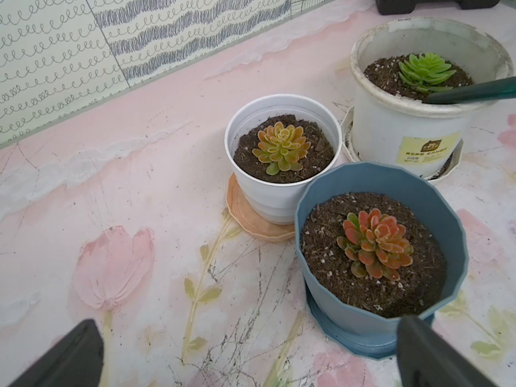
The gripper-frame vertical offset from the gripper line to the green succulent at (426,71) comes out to 1 cm up.
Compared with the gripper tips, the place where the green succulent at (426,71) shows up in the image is higher.
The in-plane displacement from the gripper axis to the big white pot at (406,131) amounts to 18 cm right and 4 cm down.
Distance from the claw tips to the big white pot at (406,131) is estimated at 32 cm.
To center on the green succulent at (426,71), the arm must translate right.
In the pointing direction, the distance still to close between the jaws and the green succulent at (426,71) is 31 cm.
